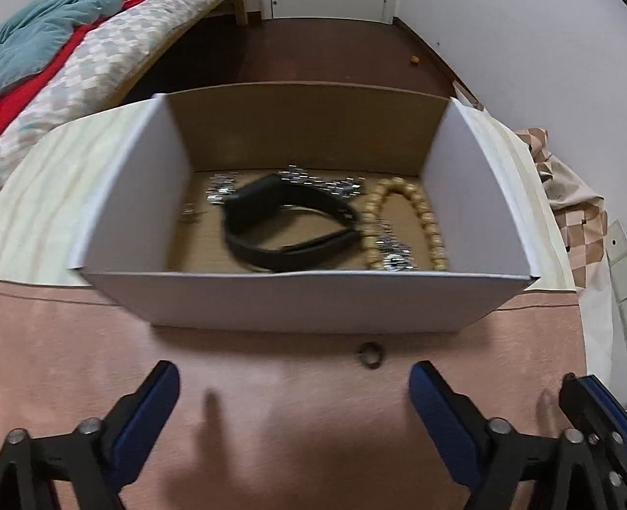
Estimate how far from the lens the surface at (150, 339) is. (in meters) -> The depth is 0.144 m.
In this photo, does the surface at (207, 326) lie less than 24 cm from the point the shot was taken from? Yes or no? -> Yes.
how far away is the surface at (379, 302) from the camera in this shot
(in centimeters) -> 10.9 cm.
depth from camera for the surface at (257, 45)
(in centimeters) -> 133.8 cm.
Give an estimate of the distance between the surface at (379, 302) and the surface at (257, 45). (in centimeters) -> ~172.9 cm
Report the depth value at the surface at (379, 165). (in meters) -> Approximately 0.200 m.
